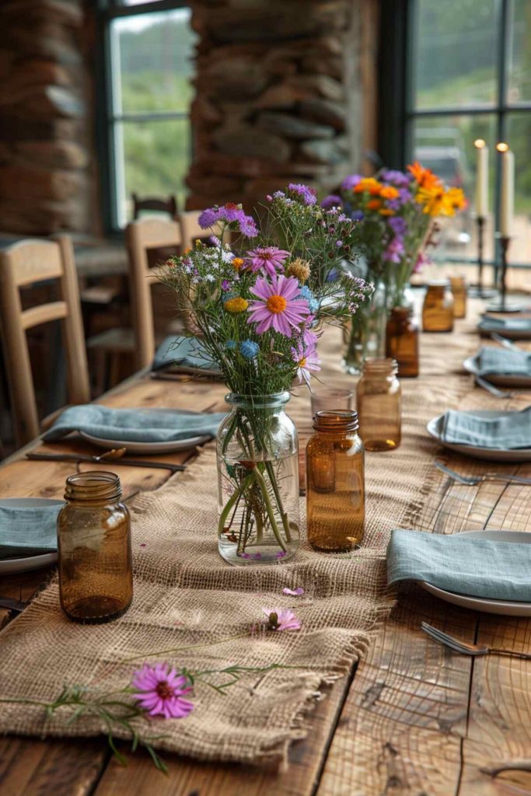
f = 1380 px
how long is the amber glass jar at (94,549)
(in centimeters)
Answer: Roughly 13.5cm at its longest.
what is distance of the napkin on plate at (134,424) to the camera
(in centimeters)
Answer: The depth is 178.3cm.
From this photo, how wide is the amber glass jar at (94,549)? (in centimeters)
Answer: Close to 6.3cm.
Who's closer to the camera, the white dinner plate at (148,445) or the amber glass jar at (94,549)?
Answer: Going with the amber glass jar.
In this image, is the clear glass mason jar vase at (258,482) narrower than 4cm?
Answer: no
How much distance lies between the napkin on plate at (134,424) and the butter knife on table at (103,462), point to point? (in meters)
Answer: About 0.130m.
